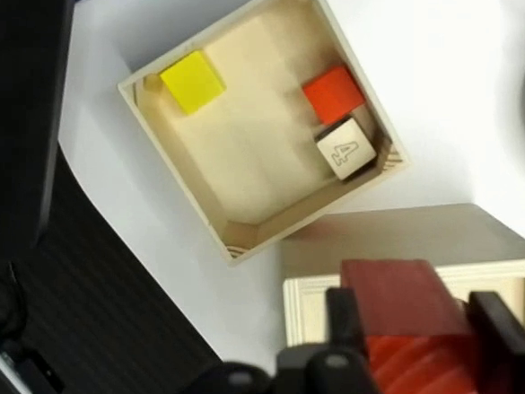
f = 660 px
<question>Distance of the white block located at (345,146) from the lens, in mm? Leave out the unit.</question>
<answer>431</answer>
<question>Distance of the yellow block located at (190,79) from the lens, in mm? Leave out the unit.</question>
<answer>421</answer>
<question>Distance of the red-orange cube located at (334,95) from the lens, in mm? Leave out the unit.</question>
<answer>421</answer>
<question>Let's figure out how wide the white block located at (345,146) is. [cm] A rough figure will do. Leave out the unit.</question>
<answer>3</answer>
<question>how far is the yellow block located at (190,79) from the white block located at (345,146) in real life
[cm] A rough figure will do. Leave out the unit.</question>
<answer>11</answer>
